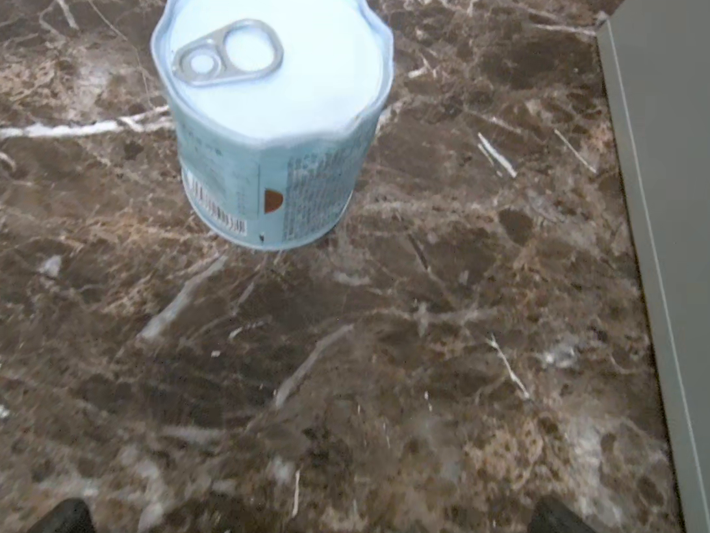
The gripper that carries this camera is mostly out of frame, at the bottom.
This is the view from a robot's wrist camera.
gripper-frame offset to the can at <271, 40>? Left 0.9 centimetres, up 8.8 centimetres, forward 9.1 centimetres.
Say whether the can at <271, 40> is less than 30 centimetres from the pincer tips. Yes.
